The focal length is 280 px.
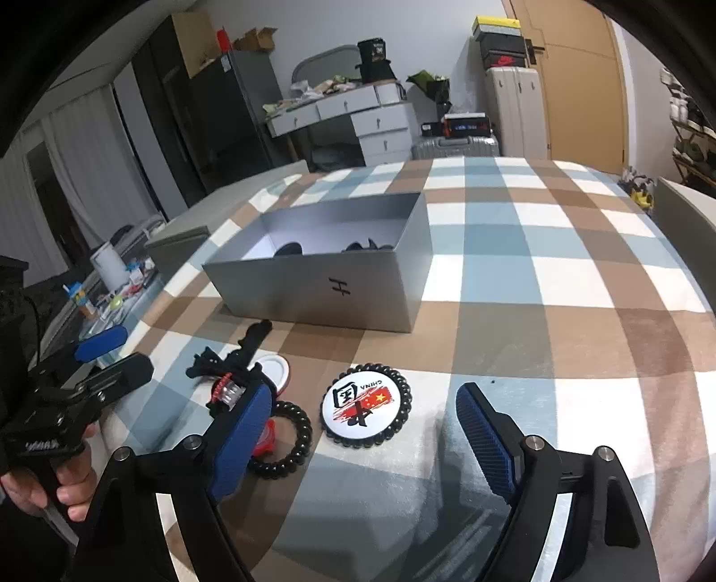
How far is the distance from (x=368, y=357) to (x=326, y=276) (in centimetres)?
5.9

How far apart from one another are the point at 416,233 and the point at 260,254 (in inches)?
7.10

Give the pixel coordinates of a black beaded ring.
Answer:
(287, 441)

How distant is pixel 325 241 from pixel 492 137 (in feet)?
4.398

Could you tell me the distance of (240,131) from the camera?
1582 millimetres

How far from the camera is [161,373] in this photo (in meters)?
0.220

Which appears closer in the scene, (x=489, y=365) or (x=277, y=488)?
(x=277, y=488)

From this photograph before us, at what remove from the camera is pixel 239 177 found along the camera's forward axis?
1.911 meters

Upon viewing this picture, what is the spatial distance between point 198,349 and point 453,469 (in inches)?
9.44

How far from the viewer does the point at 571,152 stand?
1385 millimetres

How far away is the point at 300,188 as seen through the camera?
54.9cm

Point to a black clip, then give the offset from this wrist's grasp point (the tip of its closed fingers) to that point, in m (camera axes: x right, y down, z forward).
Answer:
[237,356], offset (-0.098, -0.001, 0.064)

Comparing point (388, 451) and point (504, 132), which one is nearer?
point (388, 451)

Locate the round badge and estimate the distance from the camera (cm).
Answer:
(365,405), 13.8 cm

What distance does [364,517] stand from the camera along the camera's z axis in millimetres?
104

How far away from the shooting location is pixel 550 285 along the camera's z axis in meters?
0.179

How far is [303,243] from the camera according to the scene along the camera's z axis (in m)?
0.285

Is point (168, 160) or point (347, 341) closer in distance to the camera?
point (347, 341)

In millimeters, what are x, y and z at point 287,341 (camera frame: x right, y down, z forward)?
(-60, 24, 208)

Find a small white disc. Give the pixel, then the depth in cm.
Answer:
(272, 370), 18.6 cm

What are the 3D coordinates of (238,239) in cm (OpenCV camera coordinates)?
(-12.8, -7.1, 25.2)
